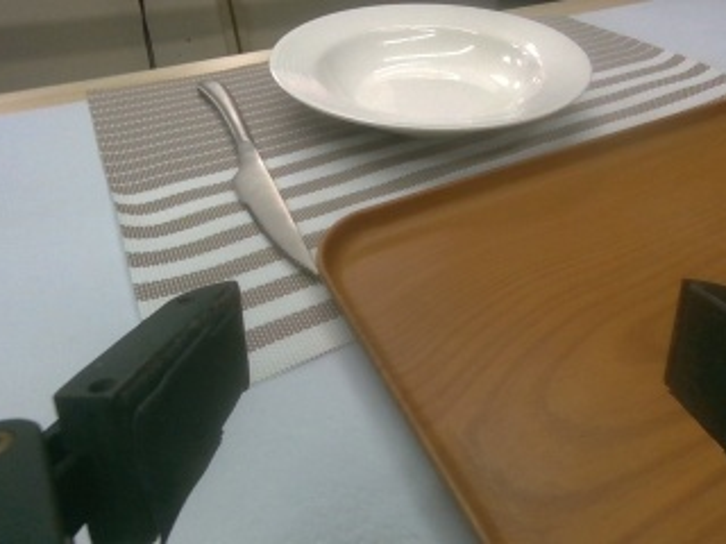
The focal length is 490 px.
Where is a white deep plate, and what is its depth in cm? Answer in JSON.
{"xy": [416, 69], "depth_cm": 37.5}
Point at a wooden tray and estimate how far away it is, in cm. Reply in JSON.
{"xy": [502, 277], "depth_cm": 22.0}
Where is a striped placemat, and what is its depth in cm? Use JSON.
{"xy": [345, 166], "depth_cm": 29.0}
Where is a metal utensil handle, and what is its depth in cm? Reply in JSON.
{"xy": [209, 87], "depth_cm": 35.1}
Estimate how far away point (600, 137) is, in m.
0.29
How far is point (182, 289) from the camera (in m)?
0.21
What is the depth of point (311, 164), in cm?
29.1
